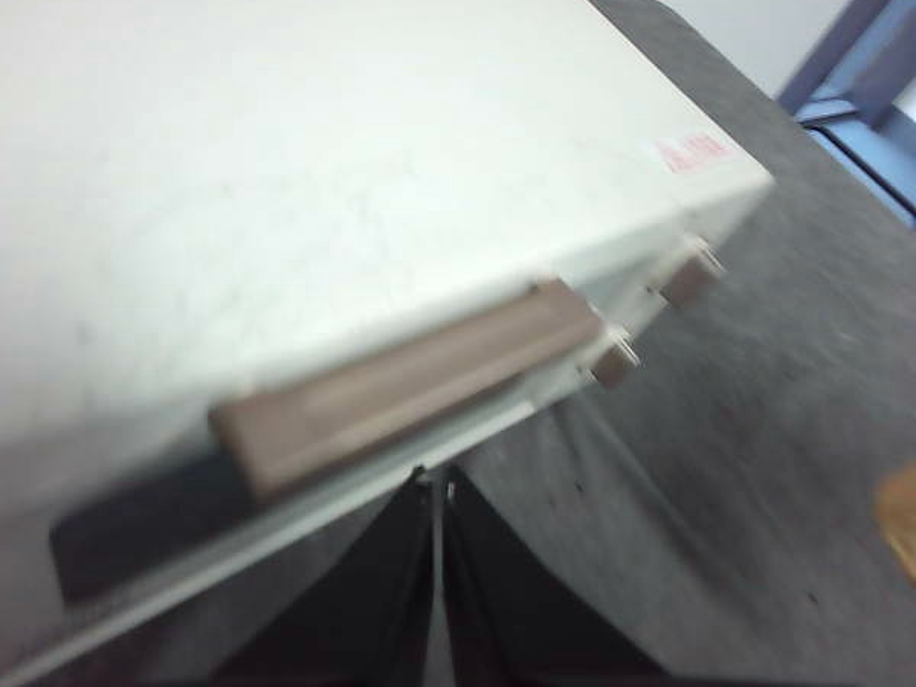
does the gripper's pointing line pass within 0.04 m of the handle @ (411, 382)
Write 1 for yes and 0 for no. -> 1
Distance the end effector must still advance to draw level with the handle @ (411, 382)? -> 0.068 m
